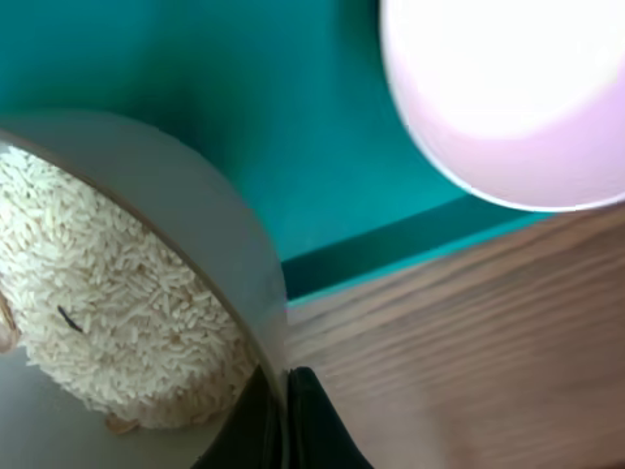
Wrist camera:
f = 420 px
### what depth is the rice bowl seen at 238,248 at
8.8cm.

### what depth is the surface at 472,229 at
17.5cm.

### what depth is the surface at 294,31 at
14.6cm.

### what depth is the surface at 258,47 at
14.7cm.

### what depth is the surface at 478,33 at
15.0cm.

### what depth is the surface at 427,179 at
17.6cm.

